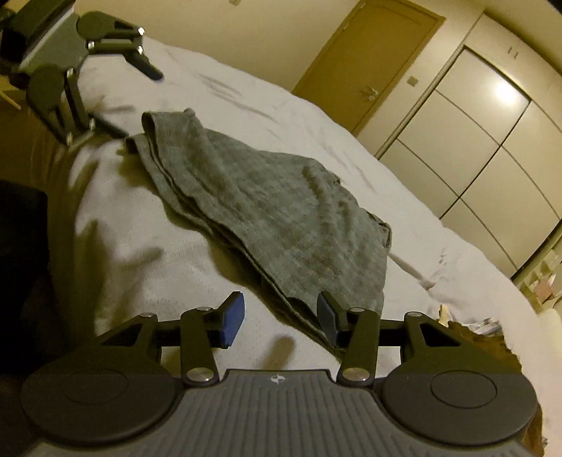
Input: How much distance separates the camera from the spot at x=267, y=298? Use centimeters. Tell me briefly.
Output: The spot at x=267, y=298 lies at roughly 18.2 cm from the camera.
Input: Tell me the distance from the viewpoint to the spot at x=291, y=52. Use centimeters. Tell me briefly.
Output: In camera coordinates, the spot at x=291, y=52 has a depth of 193.9 cm.
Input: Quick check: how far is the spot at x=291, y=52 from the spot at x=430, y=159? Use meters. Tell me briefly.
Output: Straight-line distance, the spot at x=291, y=52 to the spot at x=430, y=159: 1.563 m.
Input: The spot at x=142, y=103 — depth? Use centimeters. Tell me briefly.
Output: The camera is separated from the spot at x=142, y=103 by 28.1 cm.
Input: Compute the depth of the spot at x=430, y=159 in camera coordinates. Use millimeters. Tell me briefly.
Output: The spot at x=430, y=159 lies at roughly 1789 mm from the camera.
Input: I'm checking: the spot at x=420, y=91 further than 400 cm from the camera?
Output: No.
